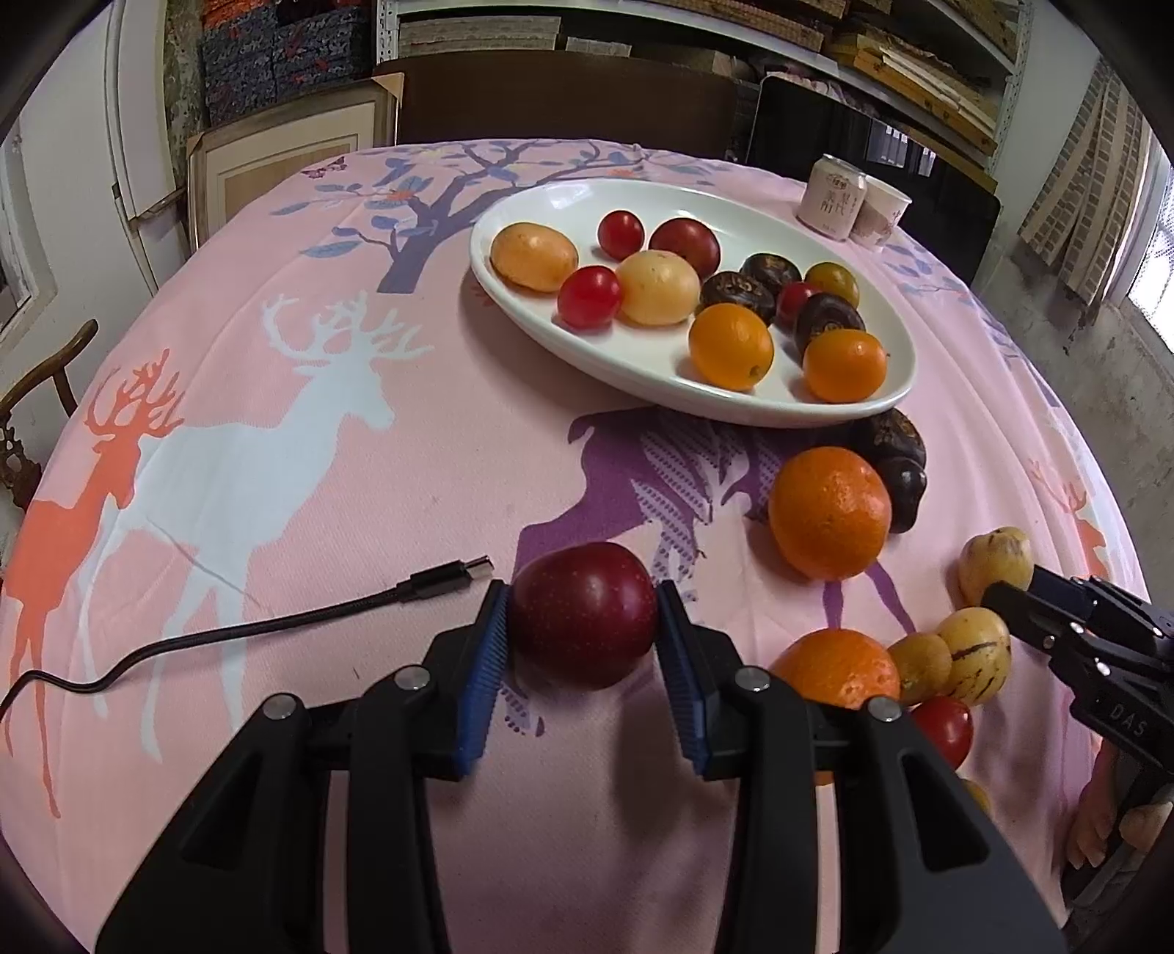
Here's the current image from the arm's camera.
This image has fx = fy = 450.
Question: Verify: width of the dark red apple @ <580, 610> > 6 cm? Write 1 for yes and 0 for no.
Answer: 0

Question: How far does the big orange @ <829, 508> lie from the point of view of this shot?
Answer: 12.4 cm

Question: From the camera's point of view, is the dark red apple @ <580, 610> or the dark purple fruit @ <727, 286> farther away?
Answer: the dark purple fruit

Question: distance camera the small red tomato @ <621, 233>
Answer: 23.3 cm

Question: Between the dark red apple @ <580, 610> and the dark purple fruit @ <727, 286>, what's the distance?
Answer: 18.1 cm

